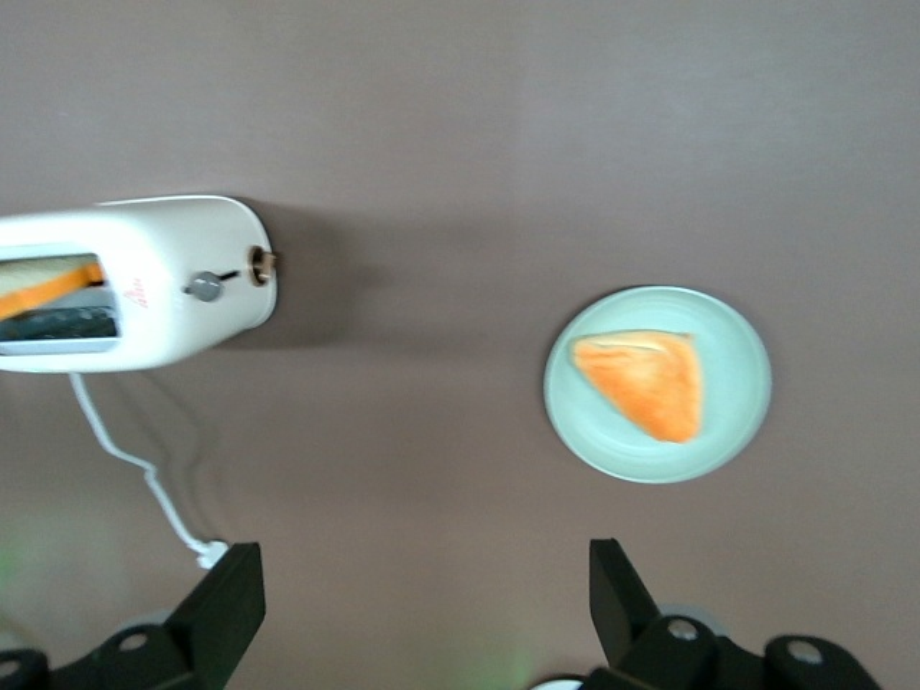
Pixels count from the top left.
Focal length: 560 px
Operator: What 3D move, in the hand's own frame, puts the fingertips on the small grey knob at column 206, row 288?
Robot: left 19.3cm, up 6.3cm, forward 28.1cm
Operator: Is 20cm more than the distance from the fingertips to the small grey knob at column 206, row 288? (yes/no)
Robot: no
